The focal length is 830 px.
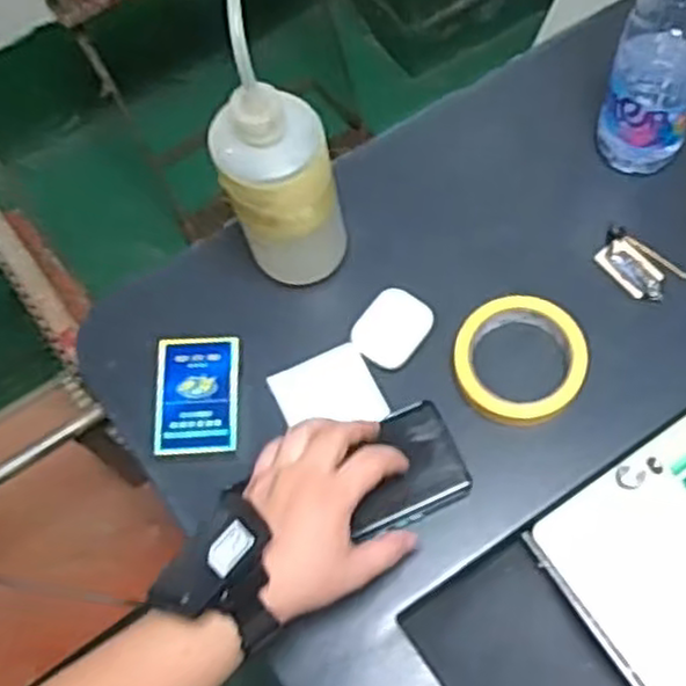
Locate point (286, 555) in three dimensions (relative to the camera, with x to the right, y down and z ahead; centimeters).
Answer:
(-3.0, 13.0, 49.5)

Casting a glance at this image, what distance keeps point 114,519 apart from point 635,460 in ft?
1.908

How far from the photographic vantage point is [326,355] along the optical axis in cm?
63.5

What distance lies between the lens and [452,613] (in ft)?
1.864

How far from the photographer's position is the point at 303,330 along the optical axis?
0.670m

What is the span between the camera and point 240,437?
2.025 ft

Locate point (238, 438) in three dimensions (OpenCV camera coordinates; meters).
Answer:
(-0.070, 0.074, 0.616)

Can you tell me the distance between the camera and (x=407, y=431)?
611mm

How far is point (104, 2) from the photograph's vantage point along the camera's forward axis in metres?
1.370

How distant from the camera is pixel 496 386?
0.636m

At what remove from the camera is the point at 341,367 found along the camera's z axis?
0.631 m

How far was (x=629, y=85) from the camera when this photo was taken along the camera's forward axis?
63.1 cm

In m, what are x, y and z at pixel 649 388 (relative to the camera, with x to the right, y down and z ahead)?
(0.238, 0.037, 0.611)
